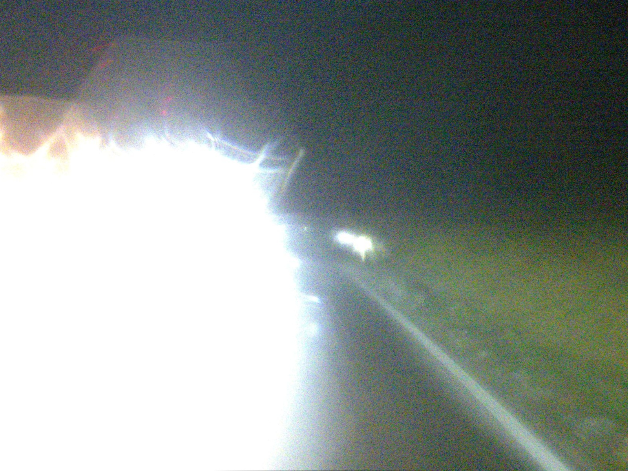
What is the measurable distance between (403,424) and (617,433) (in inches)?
60.7

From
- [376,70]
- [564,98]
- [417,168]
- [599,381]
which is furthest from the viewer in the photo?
[417,168]

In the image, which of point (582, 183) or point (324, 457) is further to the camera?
point (582, 183)

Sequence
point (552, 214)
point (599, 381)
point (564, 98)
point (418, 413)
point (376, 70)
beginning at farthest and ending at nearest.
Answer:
point (376, 70) > point (564, 98) > point (552, 214) > point (599, 381) > point (418, 413)

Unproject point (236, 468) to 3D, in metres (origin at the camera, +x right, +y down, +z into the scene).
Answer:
(-0.46, 1.38, 8.03)

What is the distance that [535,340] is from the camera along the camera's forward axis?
16.6 metres

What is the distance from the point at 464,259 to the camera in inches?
1254

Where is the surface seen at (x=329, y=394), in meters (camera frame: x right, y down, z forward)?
(0.13, 1.34, 11.43)

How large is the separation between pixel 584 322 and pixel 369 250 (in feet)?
74.0

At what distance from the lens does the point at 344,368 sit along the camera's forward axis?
43.2 feet

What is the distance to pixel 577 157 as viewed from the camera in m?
33.0

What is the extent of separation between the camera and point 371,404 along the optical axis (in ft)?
34.6

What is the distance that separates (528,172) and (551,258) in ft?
40.1

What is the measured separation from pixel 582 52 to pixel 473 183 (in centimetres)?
2037

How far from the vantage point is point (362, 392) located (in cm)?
1116

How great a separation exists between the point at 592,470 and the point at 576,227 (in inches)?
658

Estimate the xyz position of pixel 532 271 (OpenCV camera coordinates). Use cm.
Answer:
(381, 63, 2337)

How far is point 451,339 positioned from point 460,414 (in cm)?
622

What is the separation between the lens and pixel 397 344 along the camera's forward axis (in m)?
15.9

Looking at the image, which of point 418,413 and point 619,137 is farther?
point 619,137

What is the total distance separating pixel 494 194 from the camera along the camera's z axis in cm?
3774

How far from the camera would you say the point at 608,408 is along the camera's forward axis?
10533mm

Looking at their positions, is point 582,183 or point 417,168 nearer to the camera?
point 582,183
